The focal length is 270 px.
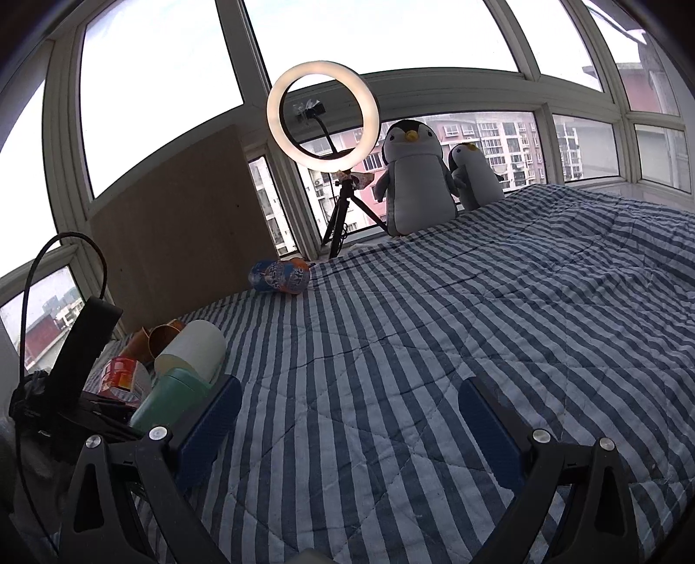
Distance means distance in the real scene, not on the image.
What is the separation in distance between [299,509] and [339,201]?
1.845 feet

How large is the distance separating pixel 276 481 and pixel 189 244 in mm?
591

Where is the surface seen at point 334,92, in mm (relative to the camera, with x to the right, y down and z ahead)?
(-32, -495, 494)

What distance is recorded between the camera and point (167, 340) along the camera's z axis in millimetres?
380

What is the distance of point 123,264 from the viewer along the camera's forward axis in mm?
554

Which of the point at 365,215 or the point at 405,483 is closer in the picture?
the point at 405,483

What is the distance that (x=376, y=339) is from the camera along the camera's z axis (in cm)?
29.4

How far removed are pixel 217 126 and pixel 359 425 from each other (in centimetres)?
70.6

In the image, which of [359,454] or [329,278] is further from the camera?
[329,278]

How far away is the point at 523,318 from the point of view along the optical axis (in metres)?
0.24

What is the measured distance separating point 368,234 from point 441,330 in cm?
49.0

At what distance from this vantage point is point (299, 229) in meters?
0.65

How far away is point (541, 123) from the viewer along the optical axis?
59.5 centimetres

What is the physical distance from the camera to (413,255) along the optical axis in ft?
1.55

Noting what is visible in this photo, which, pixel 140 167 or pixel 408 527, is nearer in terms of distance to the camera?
pixel 408 527

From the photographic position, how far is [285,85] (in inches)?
15.63

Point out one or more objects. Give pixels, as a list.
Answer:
- ring light (322, 111)

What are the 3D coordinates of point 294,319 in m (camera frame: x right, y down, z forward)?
(-0.080, 0.028, 0.392)
